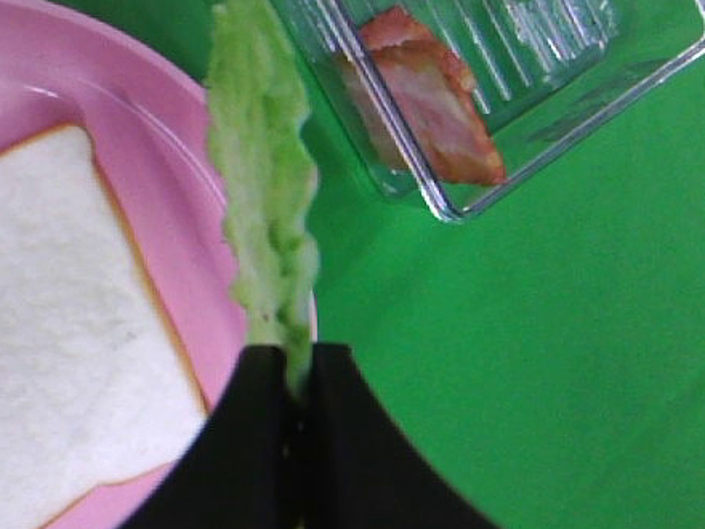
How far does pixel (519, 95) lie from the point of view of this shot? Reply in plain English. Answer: In camera coordinates, pixel (519, 95) has a depth of 314 mm.
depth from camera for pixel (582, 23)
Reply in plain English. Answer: The camera's distance to pixel (582, 23) comes out to 323 mm.
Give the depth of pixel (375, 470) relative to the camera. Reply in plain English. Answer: Pixel (375, 470) appears at a camera distance of 85 mm.
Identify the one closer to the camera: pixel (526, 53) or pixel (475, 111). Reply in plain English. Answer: Of pixel (526, 53) and pixel (475, 111), the one in front from the camera's view is pixel (475, 111).
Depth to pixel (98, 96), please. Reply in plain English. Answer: The distance from the camera to pixel (98, 96) is 228 mm.
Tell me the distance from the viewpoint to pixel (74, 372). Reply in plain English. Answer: The range from the camera to pixel (74, 372) is 219 mm.
